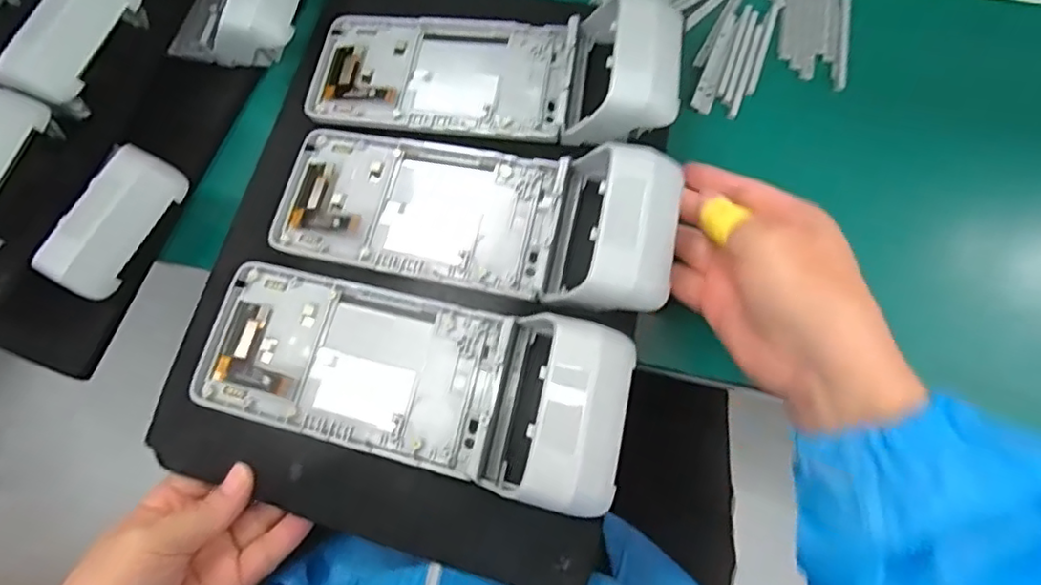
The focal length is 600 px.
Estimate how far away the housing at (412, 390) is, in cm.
29.3
